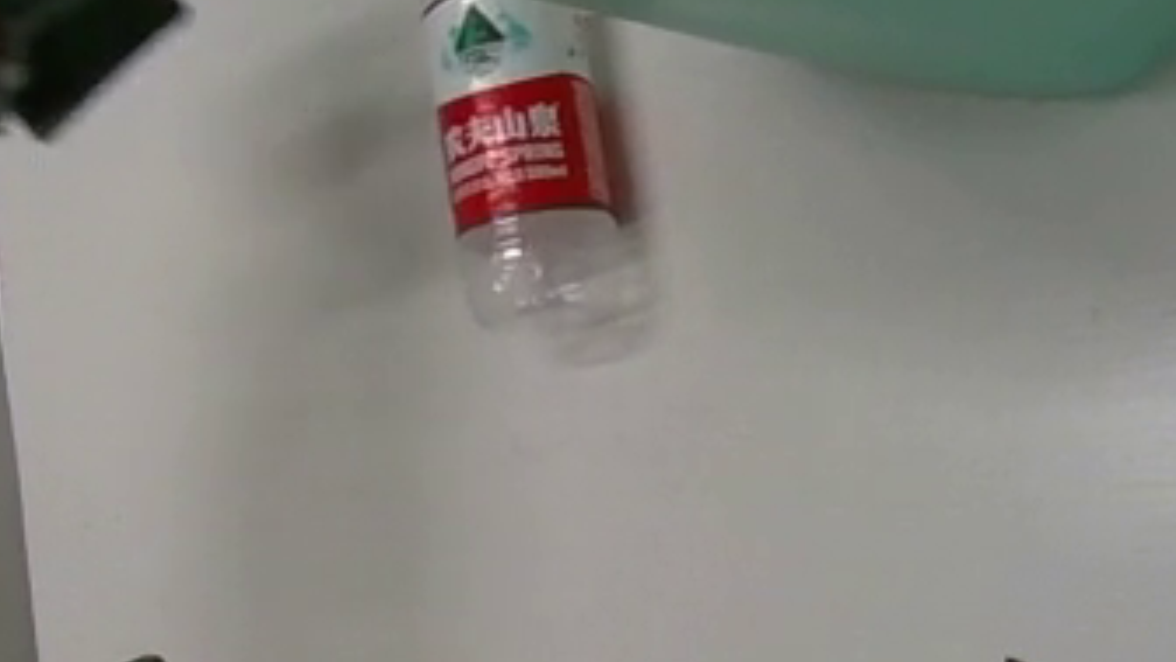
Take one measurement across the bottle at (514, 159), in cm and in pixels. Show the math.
Real size ~ 6.3 cm
Endpoints: (444, 172), (603, 143)
Apparent size = sqrt((603 - 444)**2 + (172 - 143)**2) = 162 px
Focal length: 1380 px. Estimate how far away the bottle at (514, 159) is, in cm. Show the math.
Depth = focal length * real size / apparent size = 1380 * 6.3 / 162 = 53.7 cm
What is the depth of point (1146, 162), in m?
0.424
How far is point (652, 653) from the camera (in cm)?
56.9
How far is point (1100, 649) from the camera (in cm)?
44.8
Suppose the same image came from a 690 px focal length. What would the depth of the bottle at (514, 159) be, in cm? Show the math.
Depth = focal length * real size / apparent size = 690 * 6.3 / 162 = 26.8 cm
